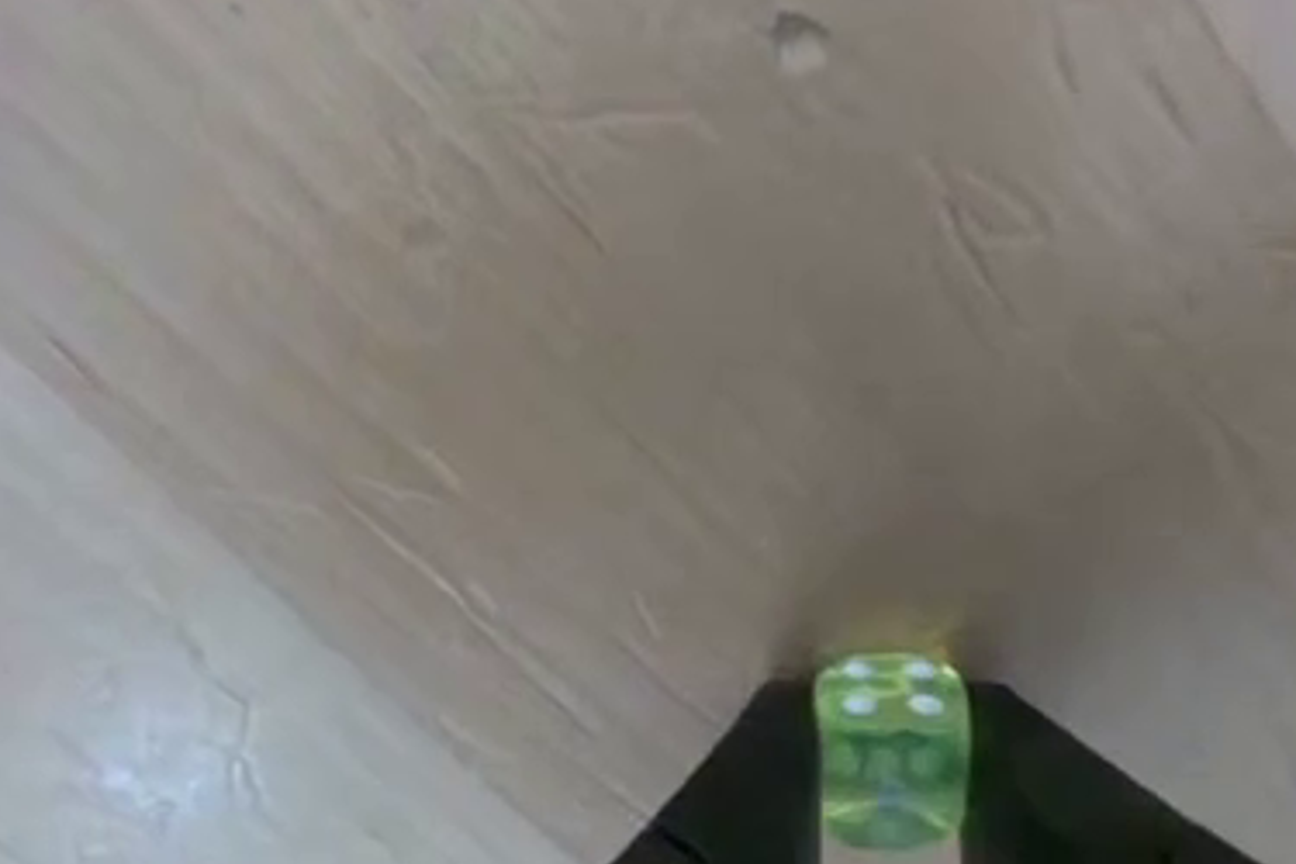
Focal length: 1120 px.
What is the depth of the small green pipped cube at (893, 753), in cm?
9.8
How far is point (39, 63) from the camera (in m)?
0.085
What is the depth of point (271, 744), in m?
0.110
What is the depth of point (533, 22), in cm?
8.3
